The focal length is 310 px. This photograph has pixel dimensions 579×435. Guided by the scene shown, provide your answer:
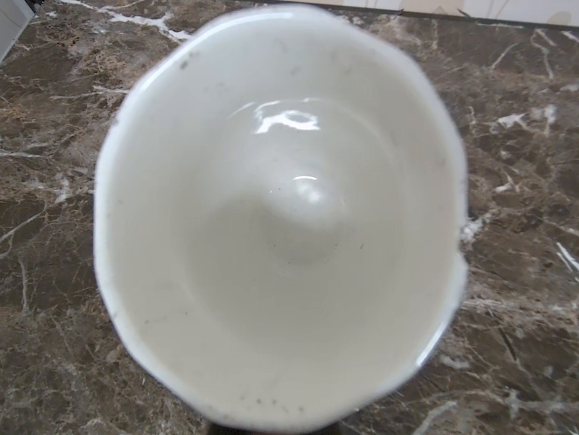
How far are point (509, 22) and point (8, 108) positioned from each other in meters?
0.457

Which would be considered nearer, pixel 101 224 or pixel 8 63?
pixel 101 224

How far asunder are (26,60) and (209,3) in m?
0.180

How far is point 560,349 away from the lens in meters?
0.182

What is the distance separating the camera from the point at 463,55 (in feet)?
0.867

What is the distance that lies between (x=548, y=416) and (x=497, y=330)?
0.138 ft

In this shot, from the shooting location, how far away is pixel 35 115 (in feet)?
0.840

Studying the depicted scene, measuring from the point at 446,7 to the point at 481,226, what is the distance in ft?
0.707

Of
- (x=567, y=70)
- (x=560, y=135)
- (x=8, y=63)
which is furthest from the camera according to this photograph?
(x=8, y=63)

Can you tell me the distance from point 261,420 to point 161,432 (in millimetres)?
144

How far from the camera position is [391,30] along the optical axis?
0.278 meters

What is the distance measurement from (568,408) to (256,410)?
19.3 centimetres

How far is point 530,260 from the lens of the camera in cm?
20.1

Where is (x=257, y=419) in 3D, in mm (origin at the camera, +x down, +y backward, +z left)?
(39, -64, 7)

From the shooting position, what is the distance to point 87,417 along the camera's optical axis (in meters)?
0.173

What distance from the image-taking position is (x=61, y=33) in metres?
0.293

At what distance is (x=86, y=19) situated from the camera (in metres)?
0.299

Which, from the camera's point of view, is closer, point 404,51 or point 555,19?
point 404,51

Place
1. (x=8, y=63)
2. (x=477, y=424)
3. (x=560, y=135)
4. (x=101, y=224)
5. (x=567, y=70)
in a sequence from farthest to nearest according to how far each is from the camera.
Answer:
(x=8, y=63) → (x=567, y=70) → (x=560, y=135) → (x=477, y=424) → (x=101, y=224)

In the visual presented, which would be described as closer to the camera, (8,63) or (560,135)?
(560,135)

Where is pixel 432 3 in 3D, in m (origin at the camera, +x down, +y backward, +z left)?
(-0.190, -0.304, -0.134)

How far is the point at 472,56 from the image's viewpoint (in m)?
0.263

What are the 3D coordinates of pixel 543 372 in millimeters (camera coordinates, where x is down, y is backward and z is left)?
(78, -178, -137)
